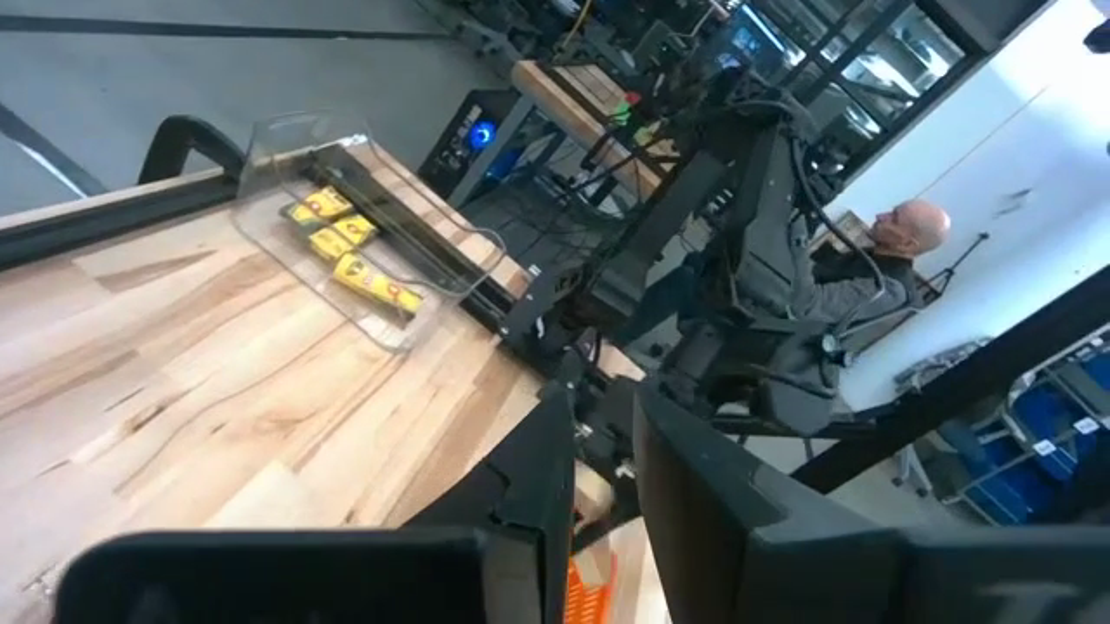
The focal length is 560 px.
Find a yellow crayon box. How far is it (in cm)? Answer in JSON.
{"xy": [368, 283], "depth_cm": 60.5}
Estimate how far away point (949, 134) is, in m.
4.01
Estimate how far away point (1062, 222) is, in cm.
384.0
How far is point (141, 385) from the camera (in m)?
0.40
